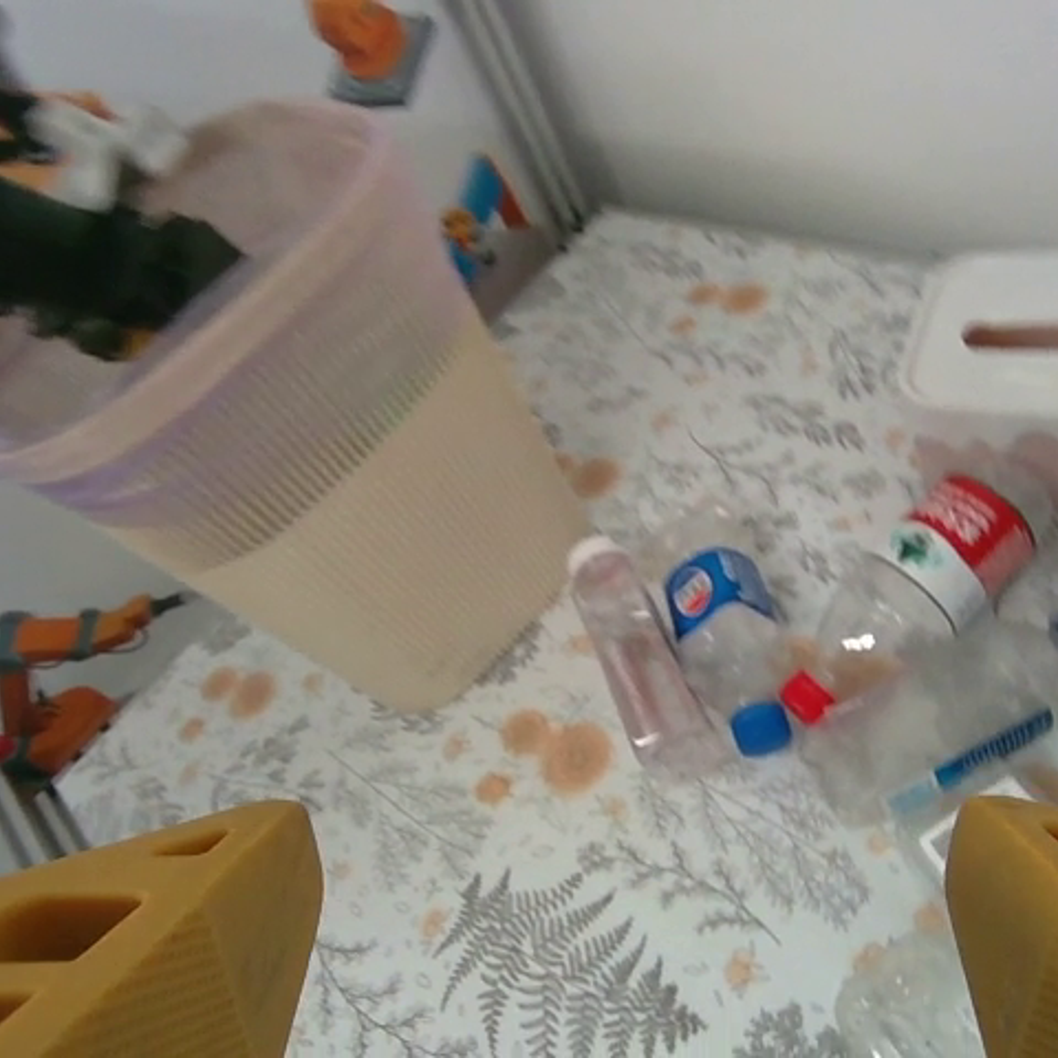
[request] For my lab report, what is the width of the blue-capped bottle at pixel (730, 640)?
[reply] ~2.3 in
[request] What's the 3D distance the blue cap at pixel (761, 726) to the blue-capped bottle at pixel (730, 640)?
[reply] ~2.0 in
